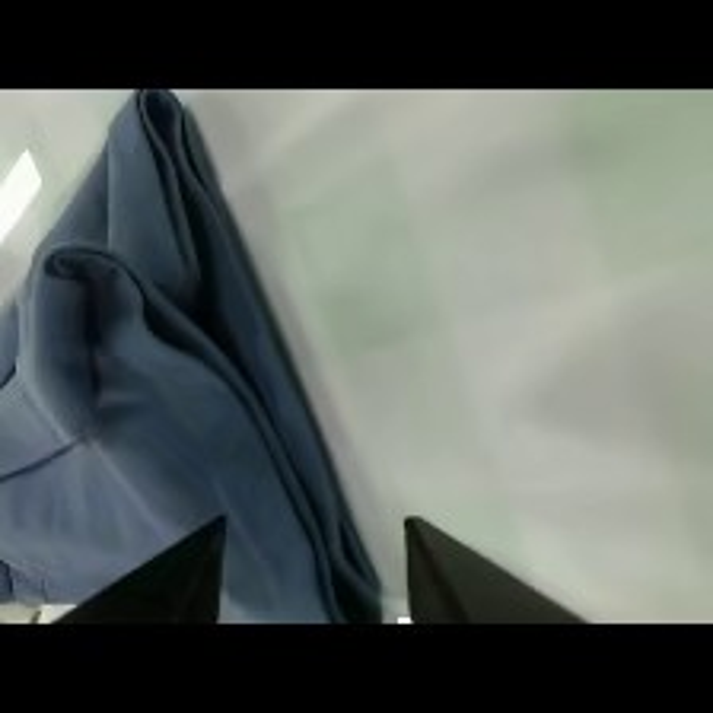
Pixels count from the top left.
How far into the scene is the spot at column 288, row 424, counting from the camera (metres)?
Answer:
0.233 m.
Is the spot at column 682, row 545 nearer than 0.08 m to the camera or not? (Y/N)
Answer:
N.
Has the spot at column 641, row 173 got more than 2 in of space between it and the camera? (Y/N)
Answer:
Y.
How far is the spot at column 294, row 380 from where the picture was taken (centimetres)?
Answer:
23.1 cm.
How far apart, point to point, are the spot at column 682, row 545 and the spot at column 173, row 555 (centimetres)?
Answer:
10.9 cm.
